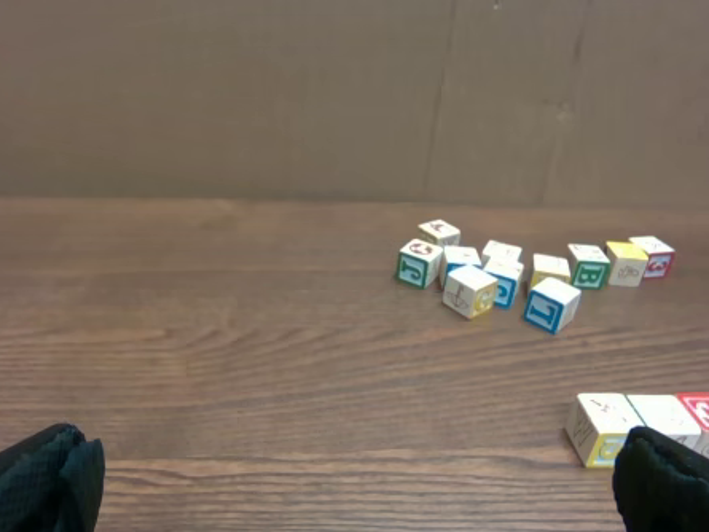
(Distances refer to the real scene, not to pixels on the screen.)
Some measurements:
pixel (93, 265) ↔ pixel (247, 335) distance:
18.0 centimeters.
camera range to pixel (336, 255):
50.3 centimeters.
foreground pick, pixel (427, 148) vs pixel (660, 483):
Pixel (660, 483).
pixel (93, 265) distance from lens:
46.0 centimeters.
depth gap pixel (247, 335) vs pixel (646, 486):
30.1 centimeters.
